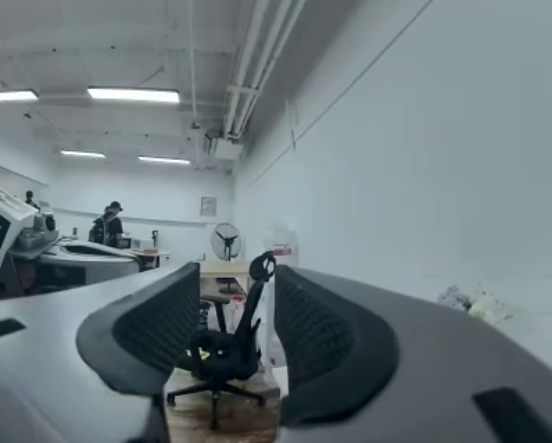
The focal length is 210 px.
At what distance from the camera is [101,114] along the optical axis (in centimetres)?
316.0

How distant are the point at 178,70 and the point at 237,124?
51.53 inches

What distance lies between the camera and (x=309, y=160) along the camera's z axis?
1769 millimetres

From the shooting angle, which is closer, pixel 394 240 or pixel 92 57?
pixel 394 240

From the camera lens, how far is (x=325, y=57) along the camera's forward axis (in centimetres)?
133.3

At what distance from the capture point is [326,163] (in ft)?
5.034

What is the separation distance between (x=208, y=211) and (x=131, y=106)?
3.536 metres

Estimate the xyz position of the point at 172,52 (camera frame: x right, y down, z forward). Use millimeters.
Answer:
(-1399, -2307, 2059)

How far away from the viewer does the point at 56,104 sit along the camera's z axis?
8.022ft

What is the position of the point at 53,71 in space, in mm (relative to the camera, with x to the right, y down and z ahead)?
(-3815, -2354, 1754)

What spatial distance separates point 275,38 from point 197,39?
151.5cm

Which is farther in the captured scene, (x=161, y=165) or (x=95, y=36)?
(x=161, y=165)

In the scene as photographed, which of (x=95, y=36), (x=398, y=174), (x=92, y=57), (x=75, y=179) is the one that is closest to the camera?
(x=398, y=174)

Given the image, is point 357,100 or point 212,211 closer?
point 357,100

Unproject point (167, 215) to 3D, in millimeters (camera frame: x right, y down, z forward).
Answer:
(-3103, -57, 5587)

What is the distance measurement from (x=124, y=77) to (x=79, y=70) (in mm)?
840

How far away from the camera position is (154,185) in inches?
212.28

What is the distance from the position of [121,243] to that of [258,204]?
10.553 feet

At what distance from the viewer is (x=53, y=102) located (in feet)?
7.772

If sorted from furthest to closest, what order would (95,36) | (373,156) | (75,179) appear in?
(75,179), (95,36), (373,156)

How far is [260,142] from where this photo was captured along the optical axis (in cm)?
327.3

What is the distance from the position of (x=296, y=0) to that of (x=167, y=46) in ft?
6.891

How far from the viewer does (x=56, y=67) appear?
1699 millimetres
